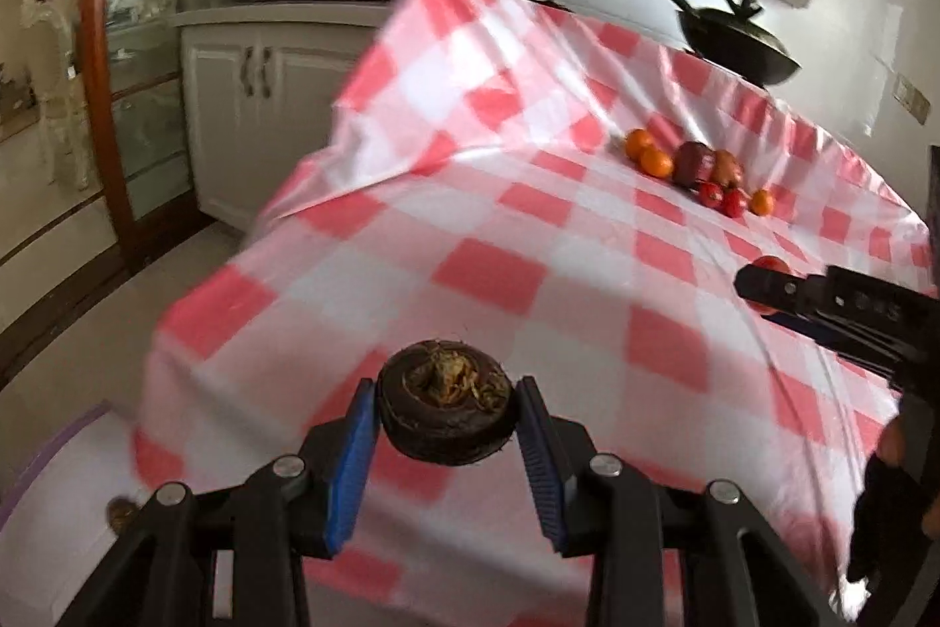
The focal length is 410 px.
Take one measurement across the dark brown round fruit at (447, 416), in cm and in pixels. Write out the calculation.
Physical size ≈ 3.7 cm
Edges: (447, 341), (447, 466)
Apparent size = 466 - 341 = 125 px
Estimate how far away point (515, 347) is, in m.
0.196
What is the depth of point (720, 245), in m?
0.345
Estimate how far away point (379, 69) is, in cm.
26.9
